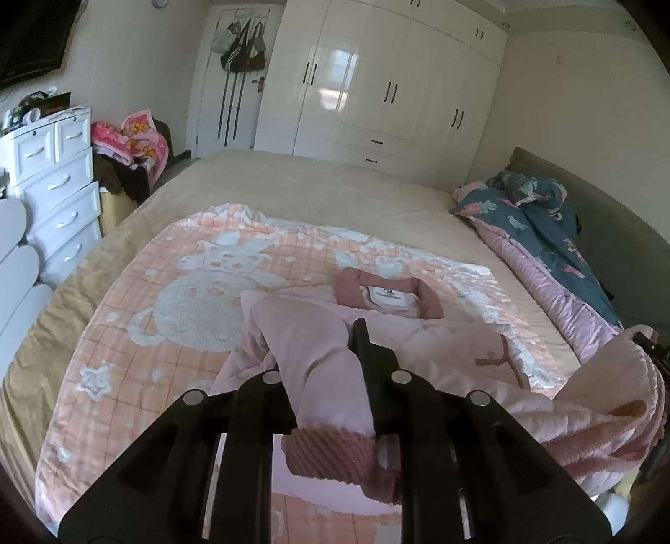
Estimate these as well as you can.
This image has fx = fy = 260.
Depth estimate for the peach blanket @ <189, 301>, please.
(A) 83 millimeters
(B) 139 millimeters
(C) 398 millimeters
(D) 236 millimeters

C

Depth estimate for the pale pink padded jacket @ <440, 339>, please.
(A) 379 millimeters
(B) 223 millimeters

A

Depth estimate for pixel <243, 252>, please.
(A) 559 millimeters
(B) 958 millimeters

A

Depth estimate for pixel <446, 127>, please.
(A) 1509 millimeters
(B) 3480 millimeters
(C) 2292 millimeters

C

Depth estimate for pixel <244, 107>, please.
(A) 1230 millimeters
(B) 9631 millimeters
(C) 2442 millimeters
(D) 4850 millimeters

C

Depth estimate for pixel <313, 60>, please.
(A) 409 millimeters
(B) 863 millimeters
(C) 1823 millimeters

C

